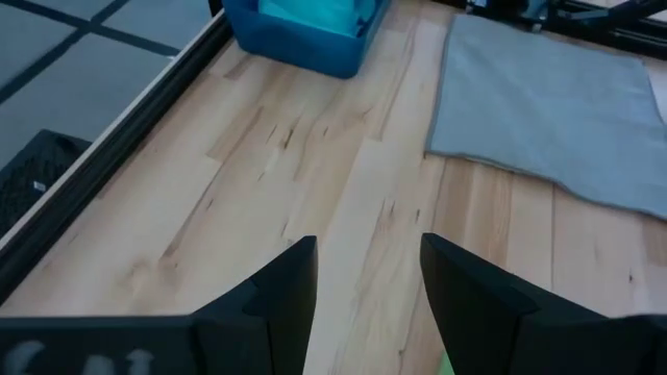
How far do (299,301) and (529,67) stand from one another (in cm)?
53.4

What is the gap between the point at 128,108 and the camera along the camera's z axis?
0.378m

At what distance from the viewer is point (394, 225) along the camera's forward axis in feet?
1.113

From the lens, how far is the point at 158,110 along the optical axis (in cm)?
38.2

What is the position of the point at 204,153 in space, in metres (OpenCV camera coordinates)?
(-0.144, -0.041, 0.368)

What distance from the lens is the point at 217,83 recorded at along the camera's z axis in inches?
16.67

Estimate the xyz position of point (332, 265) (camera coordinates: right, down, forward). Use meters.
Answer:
(-0.003, 0.069, 0.314)

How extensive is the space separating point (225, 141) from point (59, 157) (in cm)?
49.7

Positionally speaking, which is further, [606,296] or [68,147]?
[68,147]

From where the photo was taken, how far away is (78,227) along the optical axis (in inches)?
12.36

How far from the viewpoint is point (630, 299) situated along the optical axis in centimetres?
31.6

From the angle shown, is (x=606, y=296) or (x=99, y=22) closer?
(x=606, y=296)

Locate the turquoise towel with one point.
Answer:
(316,13)

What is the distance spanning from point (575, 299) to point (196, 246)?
358 millimetres

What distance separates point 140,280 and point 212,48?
30.5 centimetres

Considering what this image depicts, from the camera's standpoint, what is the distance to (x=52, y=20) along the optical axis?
1754 millimetres

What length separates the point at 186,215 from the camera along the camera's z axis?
1.080 feet

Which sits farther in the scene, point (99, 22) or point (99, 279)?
point (99, 22)
